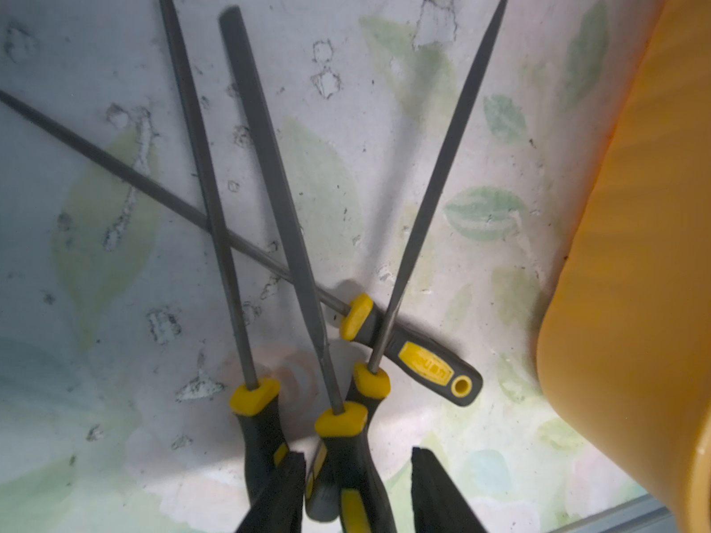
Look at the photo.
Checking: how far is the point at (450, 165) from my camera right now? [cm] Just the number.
10.9

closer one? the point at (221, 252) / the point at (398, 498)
point at (221, 252)

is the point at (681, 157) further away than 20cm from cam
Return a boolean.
False

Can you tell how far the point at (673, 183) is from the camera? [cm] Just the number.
9.3

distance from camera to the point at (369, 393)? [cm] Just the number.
10.0

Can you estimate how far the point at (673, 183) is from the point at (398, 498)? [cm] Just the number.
15.0

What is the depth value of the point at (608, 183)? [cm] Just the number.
11.6

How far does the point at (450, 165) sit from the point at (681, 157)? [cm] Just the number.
6.9

